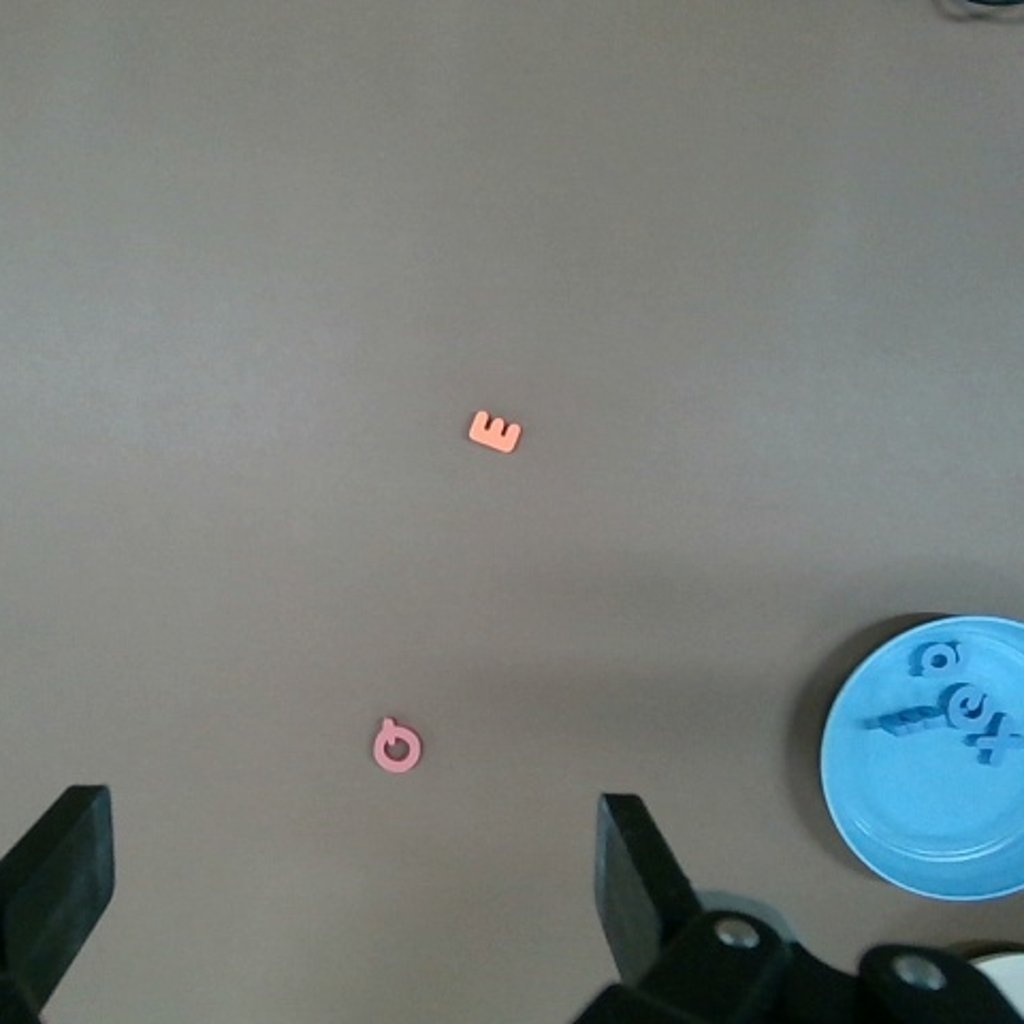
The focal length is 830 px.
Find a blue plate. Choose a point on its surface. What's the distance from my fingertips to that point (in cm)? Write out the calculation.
Where the fingertips would meet: pixel (355, 833), depth ≈ 16.4 cm
Blue plate: pixel (941, 837), depth ≈ 58.0 cm
Ahead = object depth - fingertip depth = 58.0 - 16.4 = 41.6 cm
Right of the fingertips ≈ 38.9 cm
Down from the fingertips ≈ 16.2 cm
Total distance = sqrt(ahead^2 + right^2 + down^2) = sqrt(41.6^2 + 38.9^2 + 16.2^2) = 59.2 cm
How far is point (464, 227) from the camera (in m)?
0.561
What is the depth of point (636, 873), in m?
0.121
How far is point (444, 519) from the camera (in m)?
0.575
